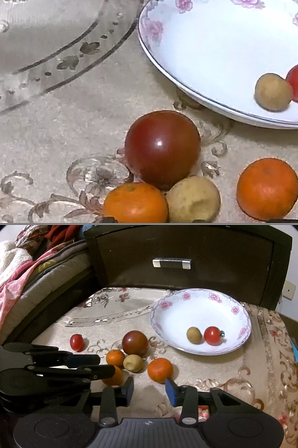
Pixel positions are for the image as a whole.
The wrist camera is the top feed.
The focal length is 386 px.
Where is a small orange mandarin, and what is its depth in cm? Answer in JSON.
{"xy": [136, 210], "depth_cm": 18.0}
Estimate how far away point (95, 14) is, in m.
0.318
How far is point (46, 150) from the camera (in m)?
0.225
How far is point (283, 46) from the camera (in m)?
0.314
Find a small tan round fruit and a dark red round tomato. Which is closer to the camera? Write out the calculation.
Small tan round fruit: pixel (273, 91), depth: about 24.5 cm
Dark red round tomato: pixel (163, 148), depth: about 19.4 cm
Depths: 19.4 < 24.5
Answer: dark red round tomato
